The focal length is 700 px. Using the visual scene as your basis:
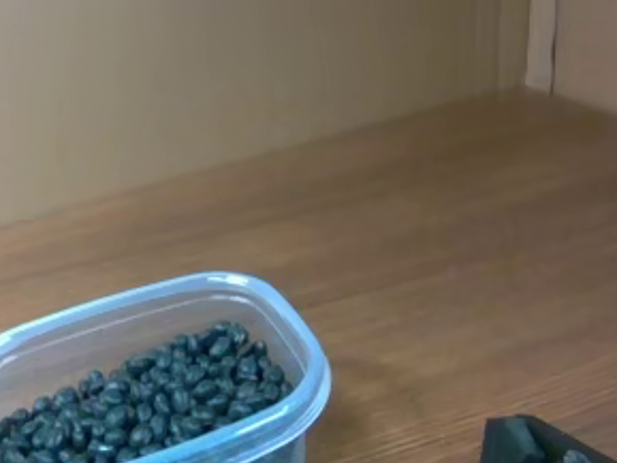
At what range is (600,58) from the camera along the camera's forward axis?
693 millimetres

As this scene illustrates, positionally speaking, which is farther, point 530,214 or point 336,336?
point 530,214

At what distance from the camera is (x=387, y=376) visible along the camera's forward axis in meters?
0.392

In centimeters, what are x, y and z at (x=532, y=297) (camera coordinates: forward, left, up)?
(44.6, -12.8, -3.8)

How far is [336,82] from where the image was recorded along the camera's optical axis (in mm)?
679

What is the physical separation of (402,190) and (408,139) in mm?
107

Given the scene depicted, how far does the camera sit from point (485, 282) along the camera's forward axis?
18.21 inches

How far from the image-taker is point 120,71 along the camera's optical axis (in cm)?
58.1

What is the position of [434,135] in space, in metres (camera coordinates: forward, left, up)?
(0.677, -0.112, 0.090)

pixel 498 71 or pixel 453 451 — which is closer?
pixel 453 451

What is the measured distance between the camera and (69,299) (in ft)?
1.559

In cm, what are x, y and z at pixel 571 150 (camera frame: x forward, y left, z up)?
(62.2, -21.0, 6.8)

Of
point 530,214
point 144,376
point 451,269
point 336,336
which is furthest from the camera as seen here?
point 530,214

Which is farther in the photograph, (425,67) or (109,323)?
(425,67)

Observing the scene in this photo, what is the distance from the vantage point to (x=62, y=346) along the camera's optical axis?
330mm

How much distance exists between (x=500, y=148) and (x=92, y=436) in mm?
463

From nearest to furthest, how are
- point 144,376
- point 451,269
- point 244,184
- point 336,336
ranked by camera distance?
point 144,376 < point 336,336 < point 451,269 < point 244,184

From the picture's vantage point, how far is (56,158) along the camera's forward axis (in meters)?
0.588

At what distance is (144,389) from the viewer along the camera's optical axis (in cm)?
30.6

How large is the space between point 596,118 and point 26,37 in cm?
50.6

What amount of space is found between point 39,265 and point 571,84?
0.537m

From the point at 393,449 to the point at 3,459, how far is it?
0.180 m

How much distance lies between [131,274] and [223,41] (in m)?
0.237
